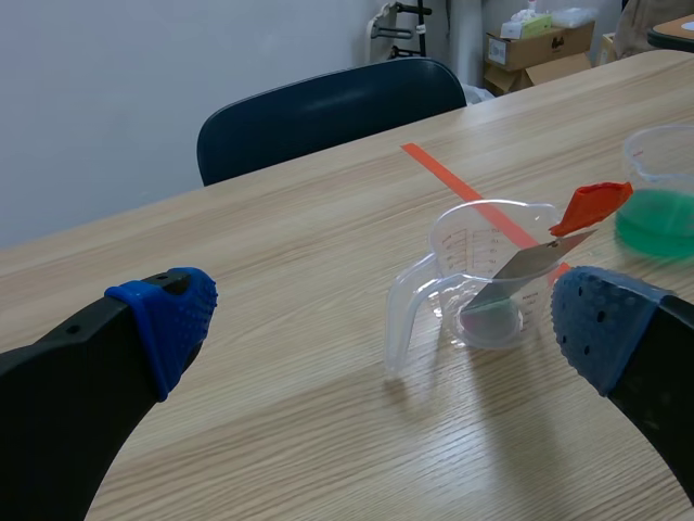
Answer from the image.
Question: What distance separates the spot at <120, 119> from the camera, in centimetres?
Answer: 80.9cm.

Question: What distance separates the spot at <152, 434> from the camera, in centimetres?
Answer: 32.1cm.

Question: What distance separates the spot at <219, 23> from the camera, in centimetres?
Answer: 106.4cm.

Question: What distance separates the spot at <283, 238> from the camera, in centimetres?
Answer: 48.9cm.

